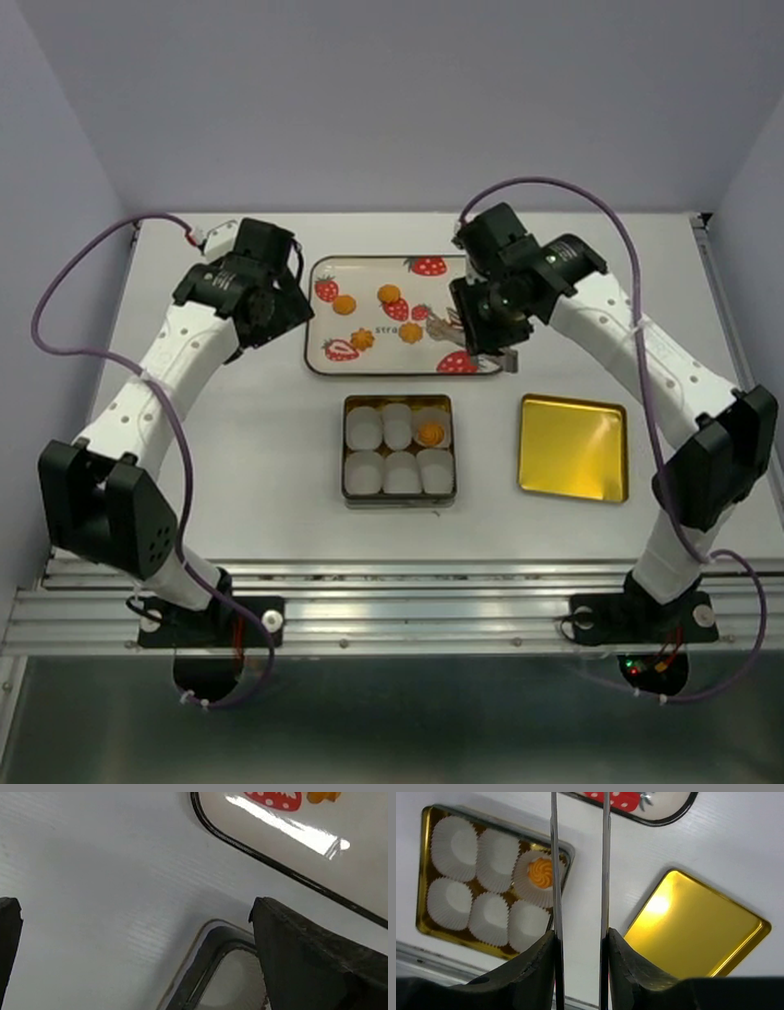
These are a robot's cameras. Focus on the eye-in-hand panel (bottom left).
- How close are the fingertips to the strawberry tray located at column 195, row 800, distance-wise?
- roughly 6.8 inches
